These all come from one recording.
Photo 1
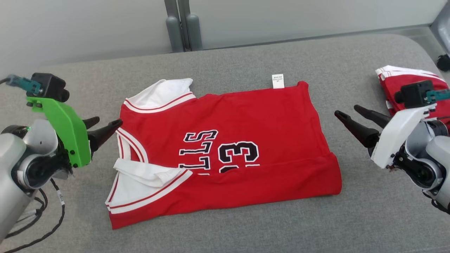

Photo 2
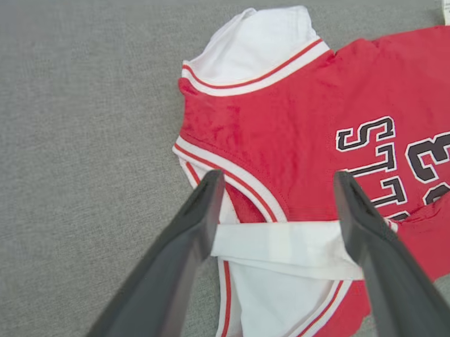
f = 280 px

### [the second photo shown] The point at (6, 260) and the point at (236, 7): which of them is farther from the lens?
The point at (236, 7)

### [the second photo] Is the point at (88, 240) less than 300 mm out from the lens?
Yep

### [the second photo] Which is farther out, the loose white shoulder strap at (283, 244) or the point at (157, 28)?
The point at (157, 28)

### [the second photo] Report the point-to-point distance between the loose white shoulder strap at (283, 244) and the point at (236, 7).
249 mm

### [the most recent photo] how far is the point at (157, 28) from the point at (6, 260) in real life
233 mm

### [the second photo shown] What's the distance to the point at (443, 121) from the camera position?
264 mm

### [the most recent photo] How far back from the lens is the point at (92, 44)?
273 mm

